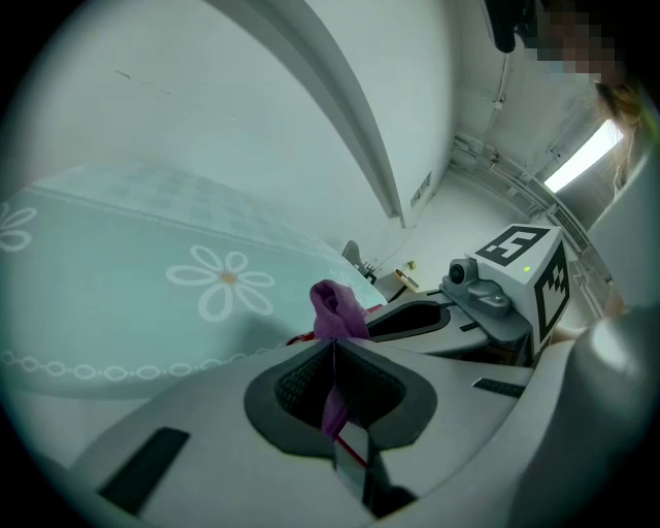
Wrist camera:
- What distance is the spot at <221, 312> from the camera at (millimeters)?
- About 151 millimeters.
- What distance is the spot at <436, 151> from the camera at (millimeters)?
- About 1463 millimeters.
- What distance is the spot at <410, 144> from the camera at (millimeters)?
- About 1041 millimeters.
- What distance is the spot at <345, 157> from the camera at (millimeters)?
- About 918 millimeters.
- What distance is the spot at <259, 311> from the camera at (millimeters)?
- About 190 millimeters.
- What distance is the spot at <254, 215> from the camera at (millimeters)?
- About 483 millimeters.
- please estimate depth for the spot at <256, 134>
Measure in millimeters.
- About 499 millimeters.
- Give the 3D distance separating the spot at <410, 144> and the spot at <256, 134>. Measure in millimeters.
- About 1214 millimeters.
